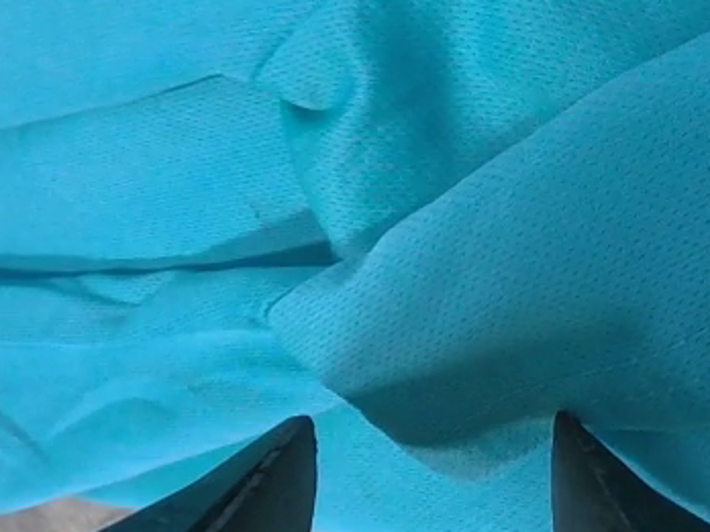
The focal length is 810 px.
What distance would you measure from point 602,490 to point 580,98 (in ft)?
0.201

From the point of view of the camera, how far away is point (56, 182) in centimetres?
21.1

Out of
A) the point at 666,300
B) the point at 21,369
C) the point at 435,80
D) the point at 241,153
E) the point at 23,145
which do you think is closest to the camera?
the point at 666,300

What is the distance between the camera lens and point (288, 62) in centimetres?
15.1

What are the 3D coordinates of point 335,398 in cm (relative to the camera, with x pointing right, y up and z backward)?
(-0.4, -3.1, -18.6)

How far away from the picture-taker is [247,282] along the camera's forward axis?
18.8cm

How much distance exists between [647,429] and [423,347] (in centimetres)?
4.2

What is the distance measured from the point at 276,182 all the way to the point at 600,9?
0.077 metres

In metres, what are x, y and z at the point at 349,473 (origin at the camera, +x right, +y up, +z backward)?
(-0.001, -0.051, -0.196)

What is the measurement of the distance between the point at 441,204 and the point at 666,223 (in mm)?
37

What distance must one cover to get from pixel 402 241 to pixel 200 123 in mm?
64

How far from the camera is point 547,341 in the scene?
0.131m

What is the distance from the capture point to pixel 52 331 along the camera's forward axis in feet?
0.748

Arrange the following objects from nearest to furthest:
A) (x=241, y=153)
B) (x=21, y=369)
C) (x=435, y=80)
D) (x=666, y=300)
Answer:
1. (x=666, y=300)
2. (x=435, y=80)
3. (x=241, y=153)
4. (x=21, y=369)

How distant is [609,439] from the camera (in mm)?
142

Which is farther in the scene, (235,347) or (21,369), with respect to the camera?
(21,369)

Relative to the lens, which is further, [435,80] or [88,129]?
[88,129]

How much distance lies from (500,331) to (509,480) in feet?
0.170

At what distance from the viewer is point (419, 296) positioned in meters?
0.137

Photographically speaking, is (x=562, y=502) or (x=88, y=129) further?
(x=88, y=129)

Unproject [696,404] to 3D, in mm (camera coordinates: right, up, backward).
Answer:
(55, -22, -123)

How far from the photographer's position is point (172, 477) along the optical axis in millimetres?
229

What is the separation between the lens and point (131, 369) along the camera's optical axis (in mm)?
218
